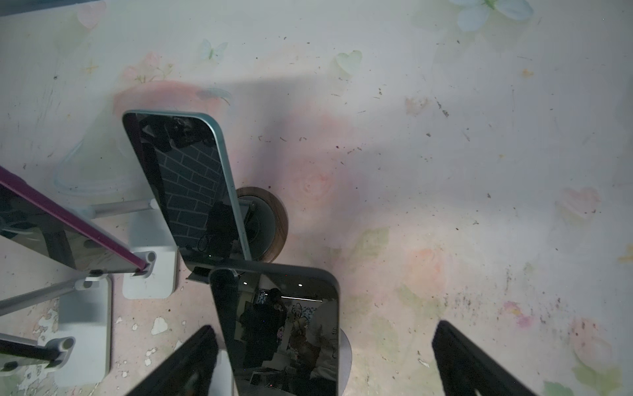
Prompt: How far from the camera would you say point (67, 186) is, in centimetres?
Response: Approximately 31 cm.

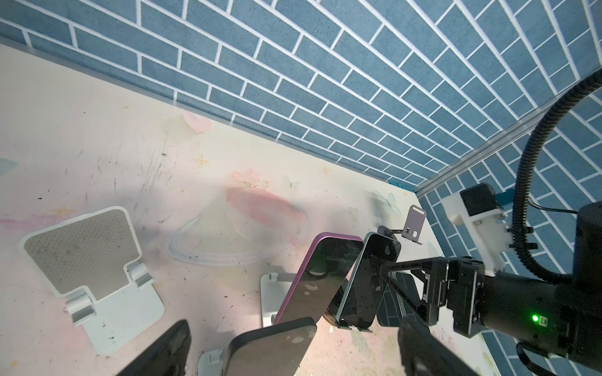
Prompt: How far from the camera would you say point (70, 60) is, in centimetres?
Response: Approximately 37 cm.

